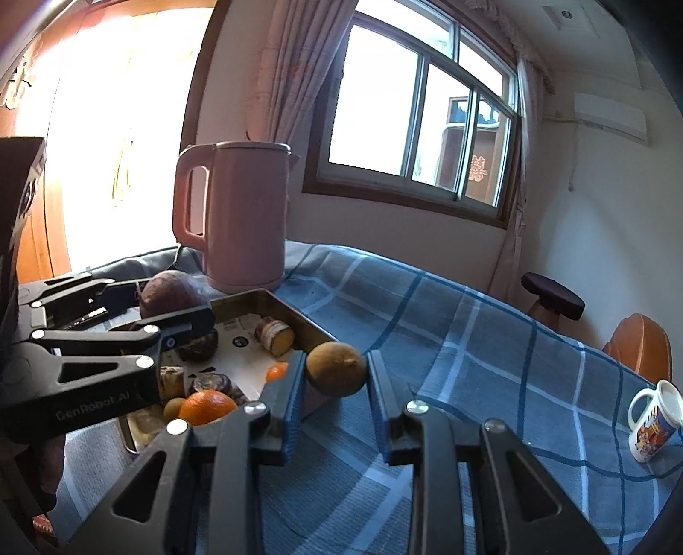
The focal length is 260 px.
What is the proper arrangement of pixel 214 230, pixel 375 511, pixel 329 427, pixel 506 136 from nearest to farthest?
pixel 375 511 < pixel 329 427 < pixel 214 230 < pixel 506 136

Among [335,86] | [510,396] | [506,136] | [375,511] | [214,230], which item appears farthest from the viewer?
[506,136]

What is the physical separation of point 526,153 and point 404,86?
126.5cm

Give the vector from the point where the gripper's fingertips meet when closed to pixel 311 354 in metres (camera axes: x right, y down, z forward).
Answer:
(-0.010, -0.009, -0.017)

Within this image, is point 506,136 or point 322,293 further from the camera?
point 506,136

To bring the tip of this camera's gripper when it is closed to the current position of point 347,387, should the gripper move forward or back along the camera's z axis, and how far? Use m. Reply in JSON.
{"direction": "back", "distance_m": 0.025}

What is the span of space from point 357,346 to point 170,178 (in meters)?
1.078

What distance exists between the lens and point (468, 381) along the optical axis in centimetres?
26.4

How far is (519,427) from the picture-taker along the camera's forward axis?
0.668 feet

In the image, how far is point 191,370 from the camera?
0.734ft

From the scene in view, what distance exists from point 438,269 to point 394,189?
0.690m

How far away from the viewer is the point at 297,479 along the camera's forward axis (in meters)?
0.152

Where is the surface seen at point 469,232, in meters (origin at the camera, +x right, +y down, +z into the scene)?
(1.013, -0.441, 1.719)

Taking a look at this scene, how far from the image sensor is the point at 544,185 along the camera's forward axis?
1677mm

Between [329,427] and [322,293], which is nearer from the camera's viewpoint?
[329,427]

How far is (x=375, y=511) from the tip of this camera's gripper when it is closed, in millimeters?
119

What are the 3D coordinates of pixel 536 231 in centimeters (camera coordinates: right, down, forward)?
(191.4, -57.4, 186.0)

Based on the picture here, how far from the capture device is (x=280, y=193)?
0.364 metres

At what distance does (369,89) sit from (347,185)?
58.0 centimetres

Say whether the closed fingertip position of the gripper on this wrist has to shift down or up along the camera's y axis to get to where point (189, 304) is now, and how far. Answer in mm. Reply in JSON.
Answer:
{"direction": "up", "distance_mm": 29}

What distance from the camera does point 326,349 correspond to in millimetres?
111

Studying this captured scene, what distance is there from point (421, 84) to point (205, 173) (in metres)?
1.282

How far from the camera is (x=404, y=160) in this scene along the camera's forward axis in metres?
1.337

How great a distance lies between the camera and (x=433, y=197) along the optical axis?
4.906 feet

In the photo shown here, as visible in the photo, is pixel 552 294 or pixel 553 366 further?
pixel 552 294

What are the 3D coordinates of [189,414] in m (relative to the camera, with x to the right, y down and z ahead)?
(-0.097, 0.082, 0.143)

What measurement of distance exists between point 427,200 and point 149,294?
156.0cm
